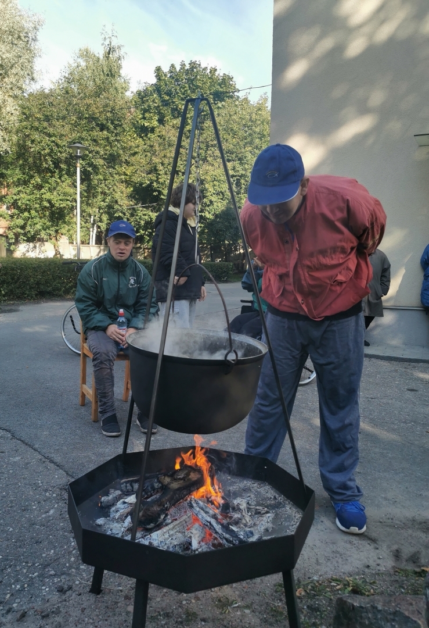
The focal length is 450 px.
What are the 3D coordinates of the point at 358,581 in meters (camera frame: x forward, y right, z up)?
(2.06, 0.66, -1.22)

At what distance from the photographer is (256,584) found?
2035mm

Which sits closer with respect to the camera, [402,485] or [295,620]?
[295,620]

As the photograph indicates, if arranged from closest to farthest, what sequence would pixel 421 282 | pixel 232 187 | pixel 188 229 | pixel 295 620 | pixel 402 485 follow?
pixel 295 620 < pixel 232 187 < pixel 402 485 < pixel 188 229 < pixel 421 282

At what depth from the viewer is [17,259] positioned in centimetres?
1266

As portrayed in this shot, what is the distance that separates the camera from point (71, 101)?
20.5 metres

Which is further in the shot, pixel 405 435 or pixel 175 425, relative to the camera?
pixel 405 435

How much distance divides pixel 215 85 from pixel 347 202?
1391 inches

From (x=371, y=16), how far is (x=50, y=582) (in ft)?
26.8

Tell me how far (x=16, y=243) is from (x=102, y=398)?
21142 millimetres

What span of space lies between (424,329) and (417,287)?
25.8 inches

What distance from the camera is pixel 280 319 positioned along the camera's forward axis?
2.49 m

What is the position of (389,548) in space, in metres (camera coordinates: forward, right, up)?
(2.31, 0.89, -1.20)

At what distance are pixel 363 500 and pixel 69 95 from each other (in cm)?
2259

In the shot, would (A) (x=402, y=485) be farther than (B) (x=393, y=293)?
No

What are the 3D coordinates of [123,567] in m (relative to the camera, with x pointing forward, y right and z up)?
(1.55, -0.31, -0.87)

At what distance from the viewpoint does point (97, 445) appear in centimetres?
355

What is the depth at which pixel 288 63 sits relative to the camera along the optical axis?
24.6ft

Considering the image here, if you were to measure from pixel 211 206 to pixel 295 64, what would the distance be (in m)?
17.6

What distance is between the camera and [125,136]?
876 inches

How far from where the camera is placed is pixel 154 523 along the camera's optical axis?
189 centimetres

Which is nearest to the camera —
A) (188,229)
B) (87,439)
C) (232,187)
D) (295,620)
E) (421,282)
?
(295,620)

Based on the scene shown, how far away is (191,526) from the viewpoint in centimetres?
189
